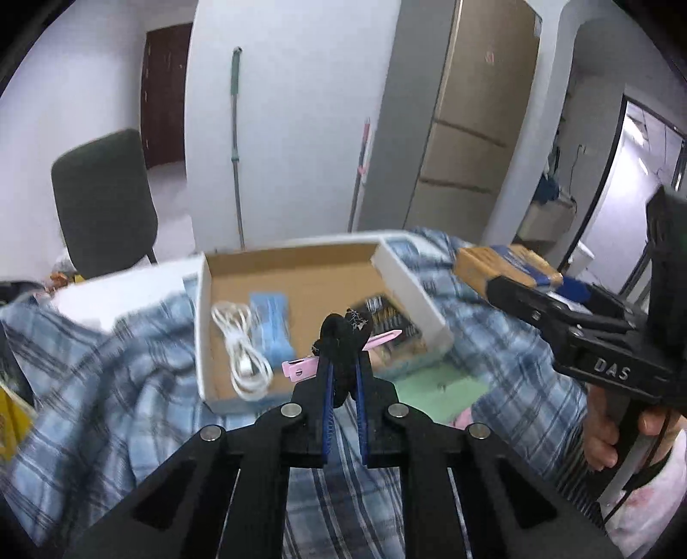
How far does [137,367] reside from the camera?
172mm

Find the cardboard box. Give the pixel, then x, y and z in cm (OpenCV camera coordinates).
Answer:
(411,288), at (8.3, -0.2, 31.4)

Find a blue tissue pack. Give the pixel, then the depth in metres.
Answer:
[270,327], 0.238 metres

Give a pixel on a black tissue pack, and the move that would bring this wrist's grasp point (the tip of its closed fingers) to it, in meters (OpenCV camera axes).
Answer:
(386, 317), offset (0.043, -0.007, 0.128)

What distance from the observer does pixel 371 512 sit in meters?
0.149

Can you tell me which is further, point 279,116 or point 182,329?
point 279,116

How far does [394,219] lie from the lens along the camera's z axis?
3.876 feet

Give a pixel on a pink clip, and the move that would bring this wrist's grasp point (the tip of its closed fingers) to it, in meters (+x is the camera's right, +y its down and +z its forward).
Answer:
(300, 367), offset (-0.021, 0.003, -0.006)

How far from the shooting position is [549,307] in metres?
0.105

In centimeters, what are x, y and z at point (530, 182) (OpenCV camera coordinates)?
(114.9, -65.8, 122.0)

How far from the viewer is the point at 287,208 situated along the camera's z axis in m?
1.354

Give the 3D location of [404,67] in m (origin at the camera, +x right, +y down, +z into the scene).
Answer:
(0.275, -0.996, 0.842)

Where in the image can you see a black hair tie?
(341, 340)

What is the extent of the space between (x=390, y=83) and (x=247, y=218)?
1.018m

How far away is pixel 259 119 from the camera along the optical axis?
0.985m

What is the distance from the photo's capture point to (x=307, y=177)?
4.174 feet

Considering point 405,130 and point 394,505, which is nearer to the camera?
point 394,505

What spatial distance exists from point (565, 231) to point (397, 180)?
74.41 inches

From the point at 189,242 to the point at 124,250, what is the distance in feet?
3.249

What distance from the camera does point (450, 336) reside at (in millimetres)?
255

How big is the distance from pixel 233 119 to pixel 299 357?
1169 mm

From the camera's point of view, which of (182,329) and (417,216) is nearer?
(182,329)

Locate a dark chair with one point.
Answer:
(103,197)
